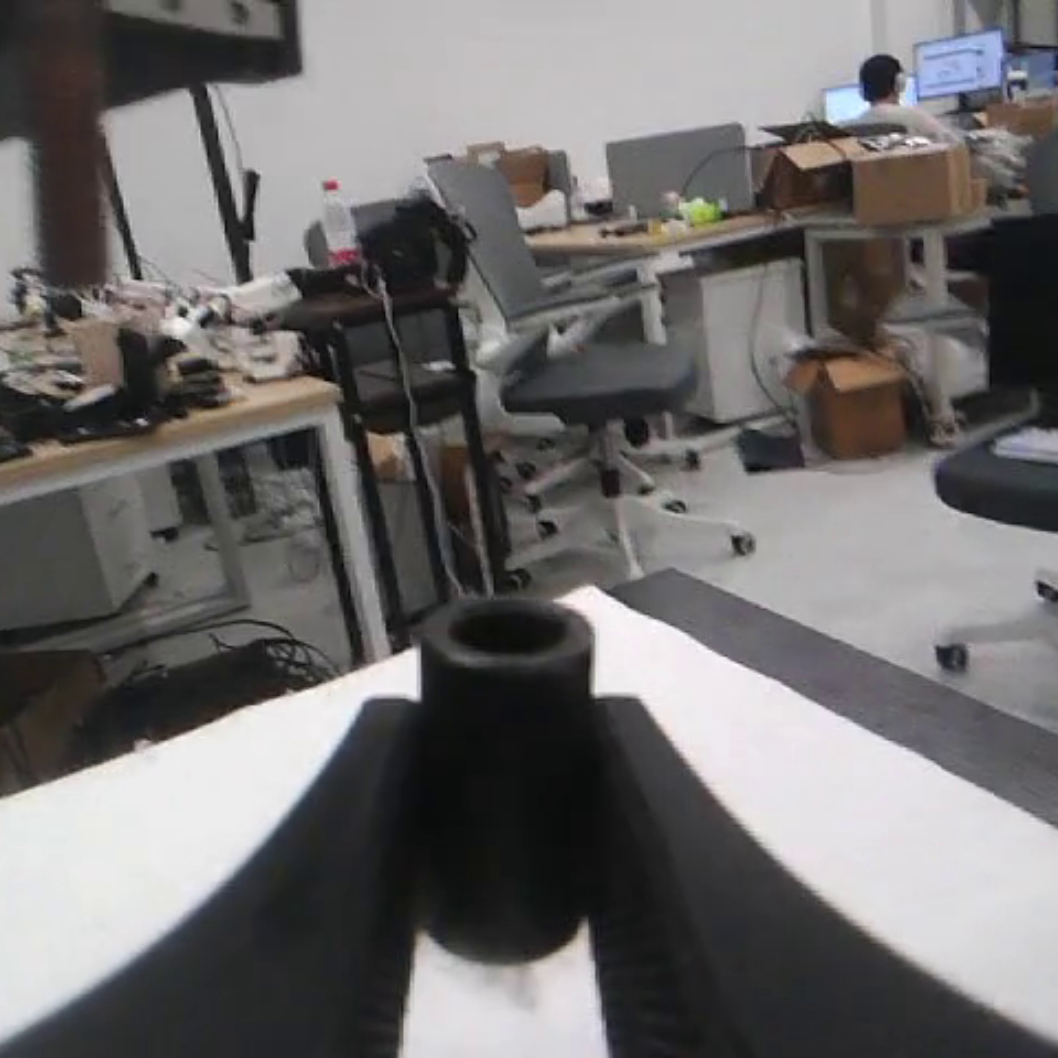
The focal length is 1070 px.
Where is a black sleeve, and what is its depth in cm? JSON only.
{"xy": [501, 748], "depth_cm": 10.3}
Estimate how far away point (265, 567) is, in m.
3.259
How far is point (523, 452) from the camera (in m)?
3.578
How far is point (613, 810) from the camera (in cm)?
9.8
